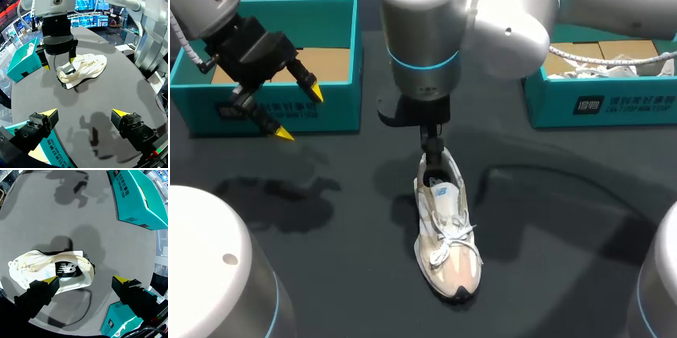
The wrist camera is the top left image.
the shoe @ (87, 67) broader than 7.3 centimetres
Yes
